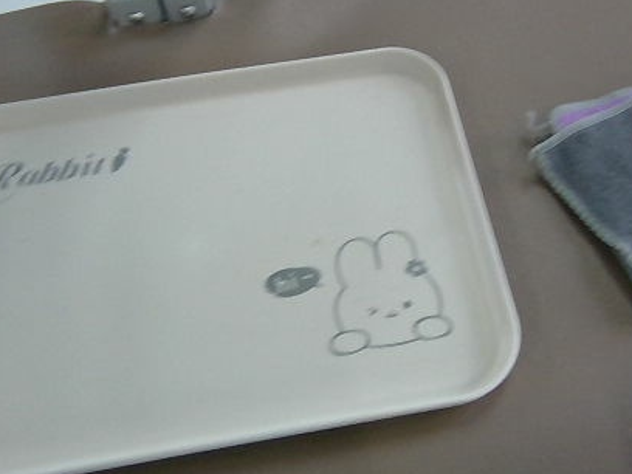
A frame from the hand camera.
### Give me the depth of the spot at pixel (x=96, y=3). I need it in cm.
~48.5 cm

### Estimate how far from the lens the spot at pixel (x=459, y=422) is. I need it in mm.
~329 mm

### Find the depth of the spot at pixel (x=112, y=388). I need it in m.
~0.351 m

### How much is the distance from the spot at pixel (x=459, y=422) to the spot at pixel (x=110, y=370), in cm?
~16.8 cm

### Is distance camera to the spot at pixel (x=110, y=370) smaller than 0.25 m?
No

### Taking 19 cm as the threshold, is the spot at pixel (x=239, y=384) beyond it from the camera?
Yes

